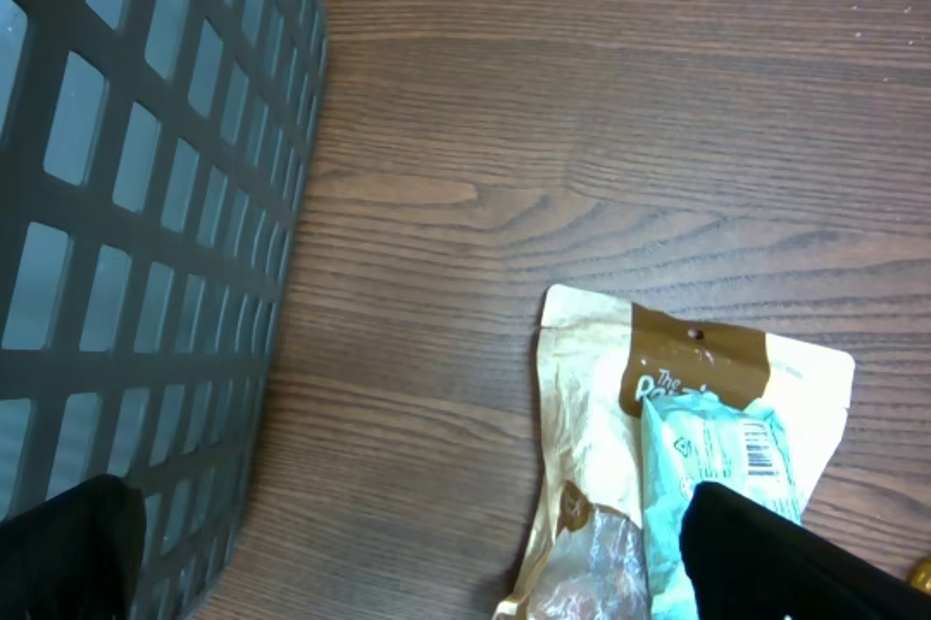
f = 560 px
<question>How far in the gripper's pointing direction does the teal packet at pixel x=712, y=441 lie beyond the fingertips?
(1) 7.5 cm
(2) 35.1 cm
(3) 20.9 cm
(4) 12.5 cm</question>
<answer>4</answer>
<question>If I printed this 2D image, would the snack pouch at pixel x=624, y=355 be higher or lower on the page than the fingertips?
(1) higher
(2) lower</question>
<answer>1</answer>
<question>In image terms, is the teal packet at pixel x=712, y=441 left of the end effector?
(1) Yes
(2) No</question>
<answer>2</answer>
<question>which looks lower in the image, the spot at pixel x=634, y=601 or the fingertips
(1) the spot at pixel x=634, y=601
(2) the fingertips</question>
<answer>1</answer>
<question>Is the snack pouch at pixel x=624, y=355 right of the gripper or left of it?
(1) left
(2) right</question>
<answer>2</answer>
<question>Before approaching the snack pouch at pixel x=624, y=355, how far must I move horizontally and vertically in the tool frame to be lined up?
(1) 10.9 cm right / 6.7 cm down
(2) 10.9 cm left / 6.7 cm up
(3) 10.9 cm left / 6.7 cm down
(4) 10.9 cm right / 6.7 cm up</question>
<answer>1</answer>
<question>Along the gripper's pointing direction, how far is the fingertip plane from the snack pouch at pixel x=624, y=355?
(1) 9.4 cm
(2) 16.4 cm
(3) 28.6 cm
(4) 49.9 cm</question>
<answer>2</answer>
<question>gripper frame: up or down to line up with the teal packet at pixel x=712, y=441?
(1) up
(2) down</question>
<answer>2</answer>
